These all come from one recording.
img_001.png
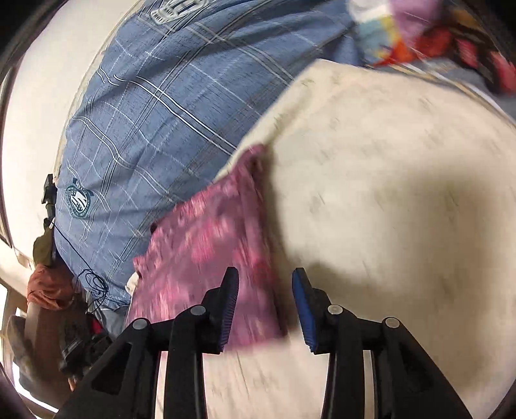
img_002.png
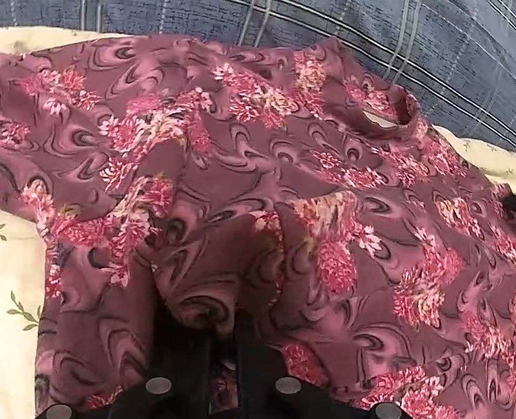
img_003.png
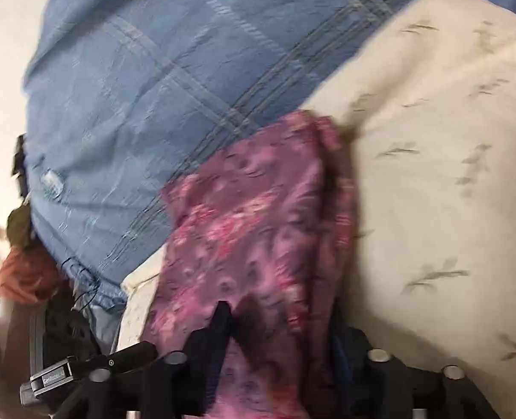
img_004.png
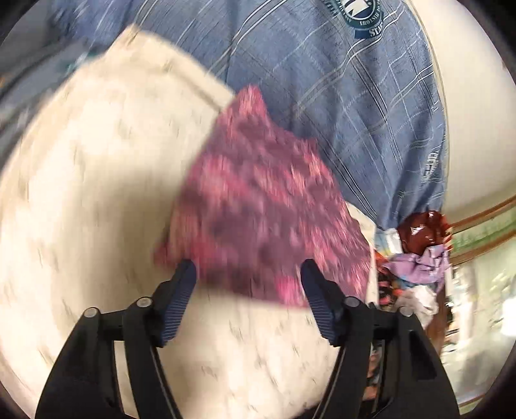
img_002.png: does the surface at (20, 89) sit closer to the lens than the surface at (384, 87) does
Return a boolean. True
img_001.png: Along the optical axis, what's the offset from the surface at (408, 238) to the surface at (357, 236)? Approximately 2.6 centimeters
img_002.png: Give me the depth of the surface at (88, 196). Approximately 13.7 centimeters
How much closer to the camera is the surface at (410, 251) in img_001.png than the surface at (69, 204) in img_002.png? 4.3 centimeters
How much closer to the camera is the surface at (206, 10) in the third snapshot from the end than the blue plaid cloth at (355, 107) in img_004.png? 4.7 centimeters
